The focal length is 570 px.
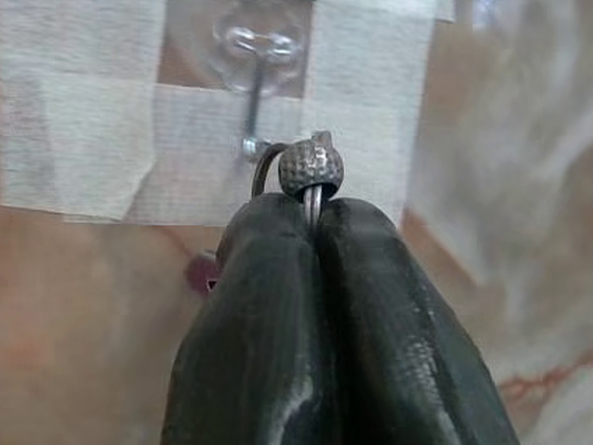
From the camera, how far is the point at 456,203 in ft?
0.54

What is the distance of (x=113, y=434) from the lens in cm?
15.6

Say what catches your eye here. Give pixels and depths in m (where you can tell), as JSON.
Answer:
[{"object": "taped hook", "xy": [256, 56], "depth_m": 0.135}, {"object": "key ring", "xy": [308, 165]}]

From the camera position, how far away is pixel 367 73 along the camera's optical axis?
14.5 cm

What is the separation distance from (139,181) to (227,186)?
2.2 centimetres

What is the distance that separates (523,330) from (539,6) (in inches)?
3.93

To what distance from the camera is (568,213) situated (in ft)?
0.58

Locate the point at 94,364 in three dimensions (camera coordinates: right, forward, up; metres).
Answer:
(-0.054, 0.148, -0.037)

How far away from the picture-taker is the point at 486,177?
6.50 inches

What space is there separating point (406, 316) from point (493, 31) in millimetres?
116

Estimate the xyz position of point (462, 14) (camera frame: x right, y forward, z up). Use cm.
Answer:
(4.4, 14.8, 5.5)

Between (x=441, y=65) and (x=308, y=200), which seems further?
(x=441, y=65)

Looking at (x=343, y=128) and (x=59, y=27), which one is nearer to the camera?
(x=59, y=27)

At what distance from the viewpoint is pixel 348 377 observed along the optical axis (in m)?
0.06

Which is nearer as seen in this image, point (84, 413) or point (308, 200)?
point (308, 200)

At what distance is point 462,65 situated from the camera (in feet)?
0.50

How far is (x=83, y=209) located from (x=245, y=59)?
5.3 centimetres

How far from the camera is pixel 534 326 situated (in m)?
0.19
